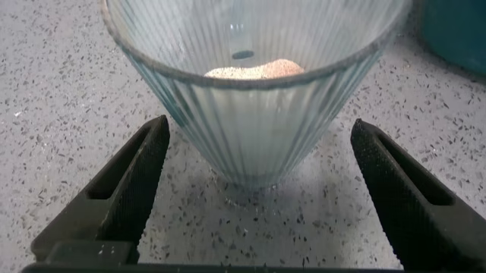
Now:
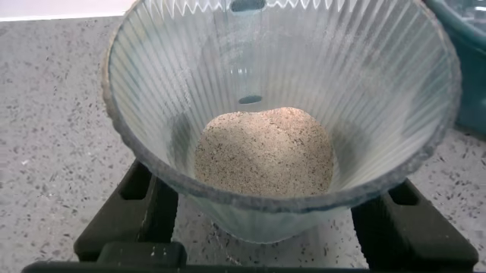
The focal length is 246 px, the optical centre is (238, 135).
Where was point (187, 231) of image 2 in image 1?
[185, 176]
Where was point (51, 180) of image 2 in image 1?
[45, 130]
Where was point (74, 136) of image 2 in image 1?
[67, 88]
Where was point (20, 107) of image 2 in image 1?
[8, 60]
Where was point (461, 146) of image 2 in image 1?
[466, 93]
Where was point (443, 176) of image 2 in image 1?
[447, 121]
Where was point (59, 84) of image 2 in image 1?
[49, 37]
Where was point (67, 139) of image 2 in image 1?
[59, 91]
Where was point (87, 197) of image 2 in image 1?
[83, 146]
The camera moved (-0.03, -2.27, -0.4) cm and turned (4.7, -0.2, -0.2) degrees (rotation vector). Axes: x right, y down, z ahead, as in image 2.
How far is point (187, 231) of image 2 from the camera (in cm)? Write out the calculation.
In image 1: (185, 176)
Lens distortion: small
With the camera's turn undone = (185, 176) rotated by (-4.7, 0.2, 0.2) degrees = (185, 197)
Parallax in y = 197 - 231 = -34 px
Pixels from centre = 197 - 135 = 62 px
Depth = (focal length · move down - pixels from centre · move ahead) / parallax = (246 · (-2.27) - 62 · (-0.4)) / (-34) = (-558.42 - (-24.8)) / (-34) = -533.62 / (-34) = 15.7 cm
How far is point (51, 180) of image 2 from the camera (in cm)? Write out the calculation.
In image 1: (45, 130)
Lens distortion: small
With the camera's turn undone = (45, 130) rotated by (-4.7, 0.2, 0.2) degrees = (46, 150)
Parallax in y = 150 - 180 = -30 px
Pixels from centre = 150 - 135 = 15 px
Depth = (focal length · move down - pixels from centre · move ahead) / parallax = (246 · (-2.27) - 15 · (-0.4)) / (-30) = (-558.42 - (-6)) / (-30) = -552.42 / (-30) = 18.4 cm
